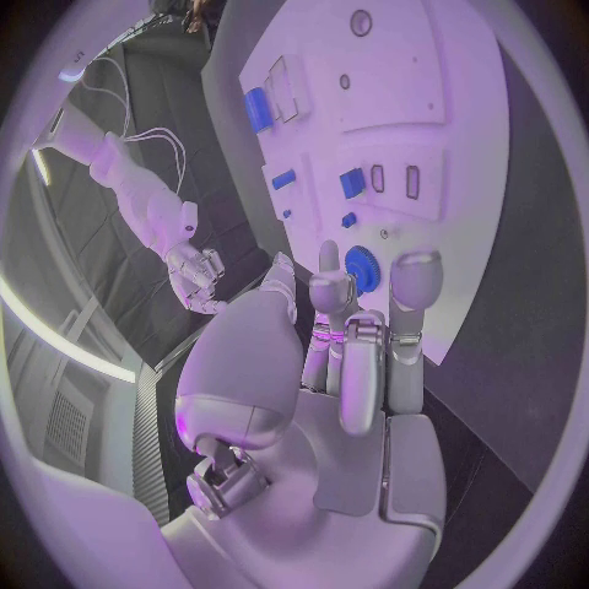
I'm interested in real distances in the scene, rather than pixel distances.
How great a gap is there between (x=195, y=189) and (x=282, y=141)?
937mm

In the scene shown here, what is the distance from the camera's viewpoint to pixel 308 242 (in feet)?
1.080

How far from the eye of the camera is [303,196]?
10.21 inches

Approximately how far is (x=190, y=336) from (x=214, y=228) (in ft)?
2.121

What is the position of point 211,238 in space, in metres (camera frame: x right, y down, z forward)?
(-0.593, -0.316, 1.039)

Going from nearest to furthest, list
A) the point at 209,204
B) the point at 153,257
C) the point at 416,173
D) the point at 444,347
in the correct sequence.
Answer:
1. the point at 416,173
2. the point at 444,347
3. the point at 153,257
4. the point at 209,204

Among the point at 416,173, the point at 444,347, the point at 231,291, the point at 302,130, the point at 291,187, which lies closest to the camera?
the point at 416,173

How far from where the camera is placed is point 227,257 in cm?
114.1

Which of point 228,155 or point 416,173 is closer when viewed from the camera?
point 416,173

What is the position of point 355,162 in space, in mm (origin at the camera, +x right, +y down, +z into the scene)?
(62, -114, 151)

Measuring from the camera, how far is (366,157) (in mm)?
136

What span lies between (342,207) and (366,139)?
0.084 m

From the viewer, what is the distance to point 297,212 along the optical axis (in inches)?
11.99

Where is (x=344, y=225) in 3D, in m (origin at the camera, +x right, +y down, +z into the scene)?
(0.059, -0.071, 0.199)

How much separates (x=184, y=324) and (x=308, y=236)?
1.089 meters

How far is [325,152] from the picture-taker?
179 millimetres

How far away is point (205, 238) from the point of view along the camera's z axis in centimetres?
101.4

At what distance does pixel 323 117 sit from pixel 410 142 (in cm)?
10.7

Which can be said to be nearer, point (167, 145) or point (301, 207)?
point (301, 207)

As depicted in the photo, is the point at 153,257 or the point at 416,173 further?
the point at 153,257

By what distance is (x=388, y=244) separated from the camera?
6.70 inches

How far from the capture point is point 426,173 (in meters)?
0.095

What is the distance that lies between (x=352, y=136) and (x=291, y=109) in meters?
0.088
